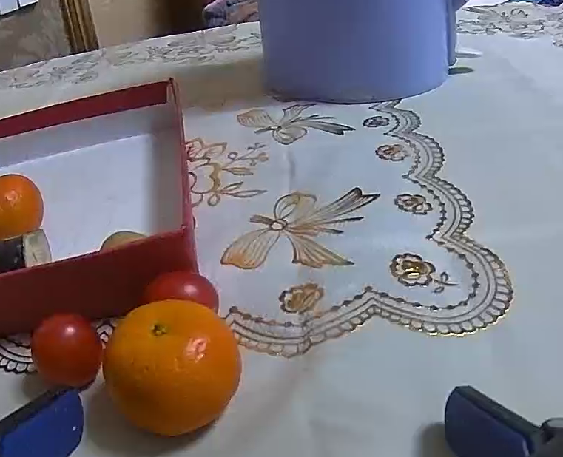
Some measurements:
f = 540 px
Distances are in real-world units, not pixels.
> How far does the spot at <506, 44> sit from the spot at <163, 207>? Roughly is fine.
Approx. 39 cm
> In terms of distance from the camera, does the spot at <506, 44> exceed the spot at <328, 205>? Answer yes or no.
Yes
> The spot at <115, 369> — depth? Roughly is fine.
Approx. 15 cm
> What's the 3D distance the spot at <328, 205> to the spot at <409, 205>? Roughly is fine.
Approx. 4 cm
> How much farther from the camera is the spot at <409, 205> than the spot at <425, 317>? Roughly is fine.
Approx. 6 cm
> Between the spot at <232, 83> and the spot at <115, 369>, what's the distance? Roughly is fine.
Approx. 34 cm
